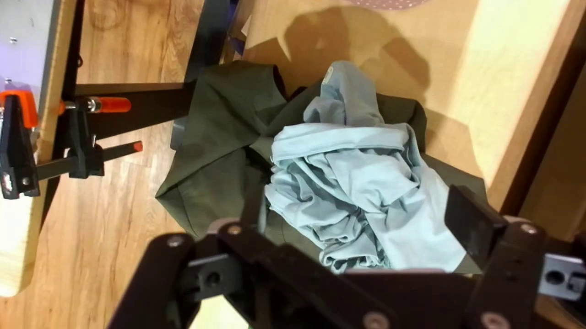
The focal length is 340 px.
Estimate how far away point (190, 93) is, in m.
0.86
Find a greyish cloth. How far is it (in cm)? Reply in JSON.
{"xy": [241, 112], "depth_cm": 56.3}
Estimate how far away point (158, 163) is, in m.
1.16
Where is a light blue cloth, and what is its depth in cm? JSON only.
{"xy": [355, 190], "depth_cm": 35.2}
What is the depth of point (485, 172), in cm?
59.6
